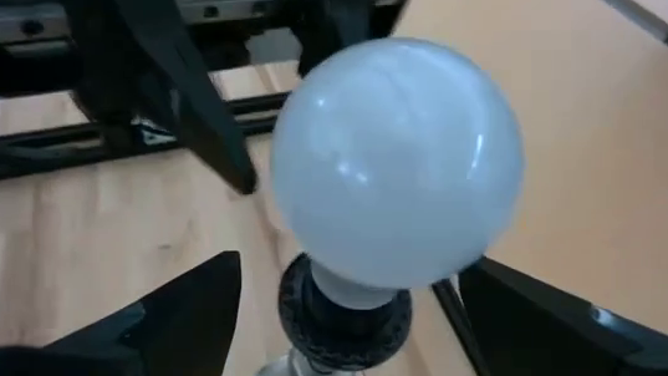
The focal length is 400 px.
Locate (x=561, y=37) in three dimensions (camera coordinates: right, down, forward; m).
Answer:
(0.514, -0.339, 0.941)

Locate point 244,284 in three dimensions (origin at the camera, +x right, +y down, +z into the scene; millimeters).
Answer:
(-115, 123, 506)

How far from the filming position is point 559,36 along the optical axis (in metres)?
0.94

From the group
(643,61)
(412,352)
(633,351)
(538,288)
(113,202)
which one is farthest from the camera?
(643,61)

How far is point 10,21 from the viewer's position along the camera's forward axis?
0.15 meters

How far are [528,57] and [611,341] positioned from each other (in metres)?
0.94

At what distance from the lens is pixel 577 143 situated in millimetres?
717

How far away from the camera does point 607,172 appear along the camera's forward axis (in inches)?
26.68

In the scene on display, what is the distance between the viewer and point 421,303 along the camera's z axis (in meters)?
0.52

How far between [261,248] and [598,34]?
942mm

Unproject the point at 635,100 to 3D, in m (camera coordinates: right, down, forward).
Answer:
(0.586, -0.171, 0.815)

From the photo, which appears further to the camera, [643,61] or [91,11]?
[643,61]

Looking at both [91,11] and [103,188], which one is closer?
[91,11]

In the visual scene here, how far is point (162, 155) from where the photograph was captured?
24.67 inches

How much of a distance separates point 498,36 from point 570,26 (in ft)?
0.68

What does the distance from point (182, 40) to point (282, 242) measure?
436 millimetres

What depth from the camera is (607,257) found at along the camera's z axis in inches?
22.52

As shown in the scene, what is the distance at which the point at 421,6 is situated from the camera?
0.97 meters

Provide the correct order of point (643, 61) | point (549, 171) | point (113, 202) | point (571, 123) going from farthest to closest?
point (643, 61)
point (571, 123)
point (549, 171)
point (113, 202)

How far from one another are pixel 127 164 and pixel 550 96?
771 millimetres

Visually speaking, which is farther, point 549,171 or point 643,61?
point 643,61

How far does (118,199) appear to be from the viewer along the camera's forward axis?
56.5 cm

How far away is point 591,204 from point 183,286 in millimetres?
694
